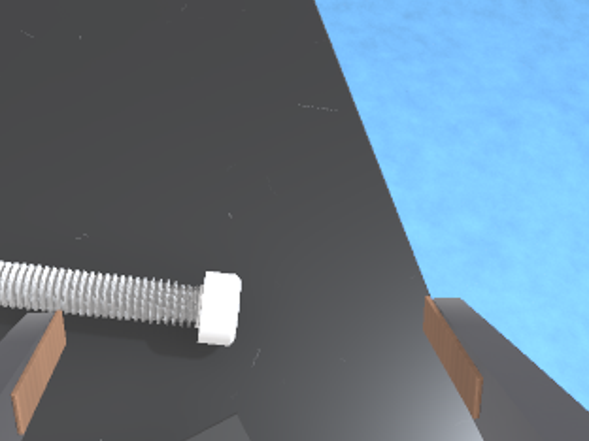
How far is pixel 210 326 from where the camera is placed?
0.26 m

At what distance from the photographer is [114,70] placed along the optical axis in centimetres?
35.4

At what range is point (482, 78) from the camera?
5.069ft

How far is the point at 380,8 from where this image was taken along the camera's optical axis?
1633 millimetres

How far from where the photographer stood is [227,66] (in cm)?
37.2

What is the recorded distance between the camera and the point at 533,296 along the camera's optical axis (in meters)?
1.23

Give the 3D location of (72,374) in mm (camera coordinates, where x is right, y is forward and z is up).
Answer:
(-96, 257, -66)

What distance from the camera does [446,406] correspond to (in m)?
0.28

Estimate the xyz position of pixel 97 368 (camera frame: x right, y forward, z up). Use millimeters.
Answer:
(-86, 260, -64)

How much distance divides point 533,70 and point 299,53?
136.9 centimetres

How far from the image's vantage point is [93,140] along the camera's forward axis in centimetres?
32.4
